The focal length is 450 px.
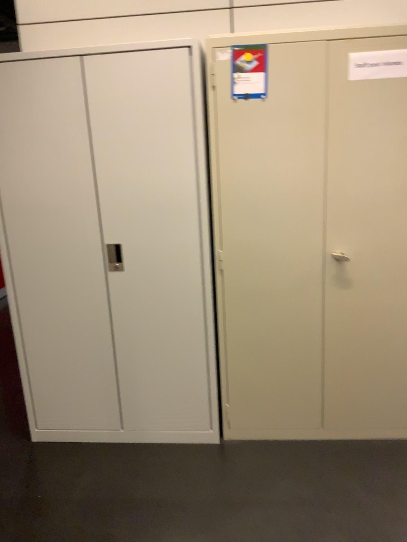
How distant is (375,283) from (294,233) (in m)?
0.45

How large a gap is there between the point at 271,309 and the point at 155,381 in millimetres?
682

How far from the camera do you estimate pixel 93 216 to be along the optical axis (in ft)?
6.79

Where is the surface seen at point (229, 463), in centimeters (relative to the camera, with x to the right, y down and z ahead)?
(12, 94, 214)

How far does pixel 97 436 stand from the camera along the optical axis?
7.67ft

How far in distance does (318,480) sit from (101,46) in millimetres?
2334

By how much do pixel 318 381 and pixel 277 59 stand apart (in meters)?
1.49

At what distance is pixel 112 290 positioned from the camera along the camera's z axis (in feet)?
7.05

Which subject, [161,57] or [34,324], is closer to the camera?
[161,57]

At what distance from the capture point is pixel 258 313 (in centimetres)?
214

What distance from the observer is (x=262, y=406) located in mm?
2268

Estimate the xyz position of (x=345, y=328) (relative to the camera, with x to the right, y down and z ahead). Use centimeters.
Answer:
(68, 30, 214)

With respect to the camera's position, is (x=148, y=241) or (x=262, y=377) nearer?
(x=148, y=241)

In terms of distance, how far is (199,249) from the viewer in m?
2.06

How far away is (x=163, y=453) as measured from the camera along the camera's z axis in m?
2.24

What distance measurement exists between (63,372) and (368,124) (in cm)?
185

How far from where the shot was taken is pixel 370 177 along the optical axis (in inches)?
77.5

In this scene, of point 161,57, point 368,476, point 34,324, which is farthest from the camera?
point 34,324

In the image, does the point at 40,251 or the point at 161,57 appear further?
the point at 40,251

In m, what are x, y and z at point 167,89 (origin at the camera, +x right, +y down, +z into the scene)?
(-0.15, -0.74, 1.90)

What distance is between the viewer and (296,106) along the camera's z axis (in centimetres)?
191

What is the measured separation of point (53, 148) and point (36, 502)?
155 centimetres

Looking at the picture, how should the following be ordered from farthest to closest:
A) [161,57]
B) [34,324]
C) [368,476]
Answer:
[34,324] → [368,476] → [161,57]
